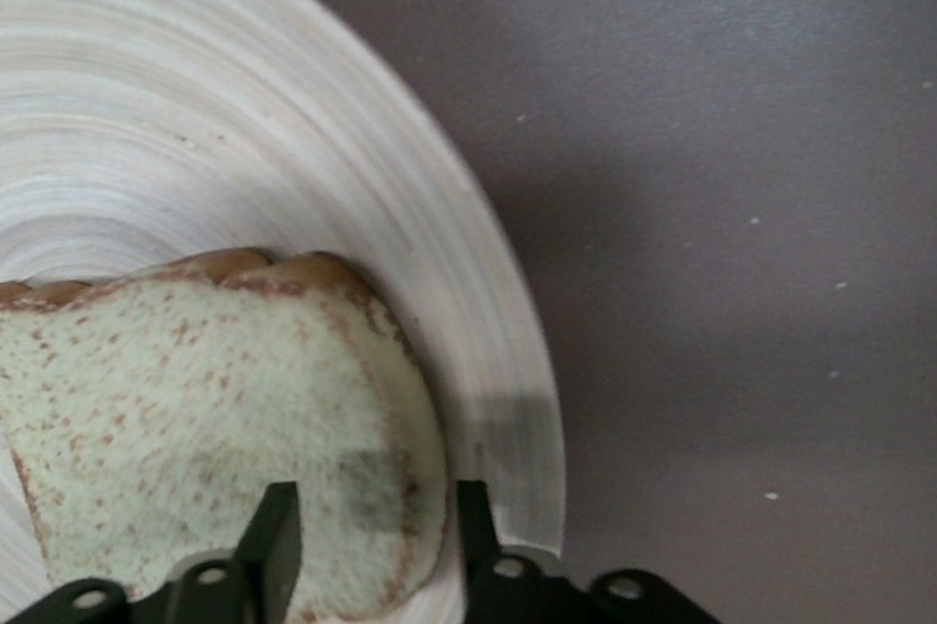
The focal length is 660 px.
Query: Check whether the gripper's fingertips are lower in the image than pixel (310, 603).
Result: No
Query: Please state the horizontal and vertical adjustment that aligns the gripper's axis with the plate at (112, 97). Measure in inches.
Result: Left: 2.9 inches; up: 4.2 inches
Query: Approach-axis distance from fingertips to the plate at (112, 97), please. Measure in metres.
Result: 0.028 metres
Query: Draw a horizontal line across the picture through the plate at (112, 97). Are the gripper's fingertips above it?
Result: No
